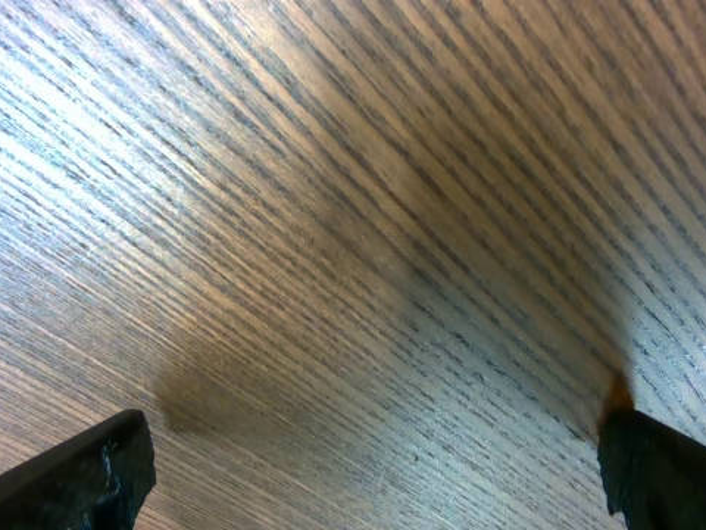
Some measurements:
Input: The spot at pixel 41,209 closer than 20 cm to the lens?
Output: yes
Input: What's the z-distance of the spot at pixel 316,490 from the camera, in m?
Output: 0.114 m
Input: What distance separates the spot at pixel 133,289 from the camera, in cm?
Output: 9.2 cm
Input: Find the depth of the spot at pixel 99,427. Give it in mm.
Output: 85 mm
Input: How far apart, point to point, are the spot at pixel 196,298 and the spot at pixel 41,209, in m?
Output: 0.030 m
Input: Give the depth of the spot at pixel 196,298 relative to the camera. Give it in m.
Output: 0.091 m
